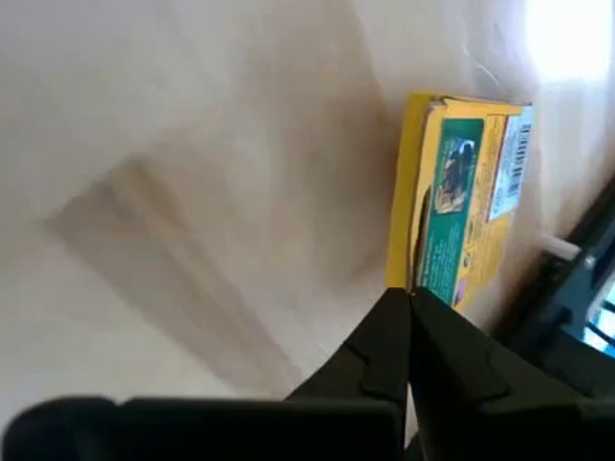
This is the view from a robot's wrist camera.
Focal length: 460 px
Report the depth value at the spot at (29, 197).
0.092 m
Between the spot at (157, 127) and the yellow-and-green crayon box at (467, 182), what's closest to the camera?
the spot at (157, 127)
Please tell me the depth of the spot at (113, 273) as seen from the camera.
0.107 m
How far back from the lens is the spot at (127, 94)?
0.095 m
Does the camera see the spot at (138, 34) at a greater distance than the spot at (237, 205)?
no
